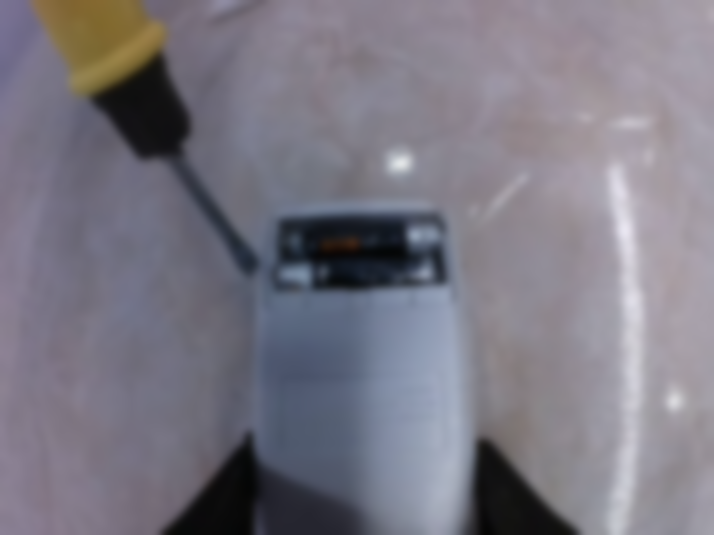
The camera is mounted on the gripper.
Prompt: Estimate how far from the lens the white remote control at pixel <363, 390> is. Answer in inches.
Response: Approximately 3.5 inches.

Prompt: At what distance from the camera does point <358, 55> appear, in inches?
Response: About 5.8 inches.

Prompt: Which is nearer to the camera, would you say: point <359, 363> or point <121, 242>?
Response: Should be point <359, 363>.

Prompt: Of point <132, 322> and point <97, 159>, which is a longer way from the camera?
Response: Looks like point <97, 159>.

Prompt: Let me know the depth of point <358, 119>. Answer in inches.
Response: 5.4 inches, roughly.

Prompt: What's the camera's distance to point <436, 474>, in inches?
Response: Maybe 3.1 inches.

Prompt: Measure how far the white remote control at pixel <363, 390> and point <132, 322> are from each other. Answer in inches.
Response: Roughly 4.6 inches in a straight line.

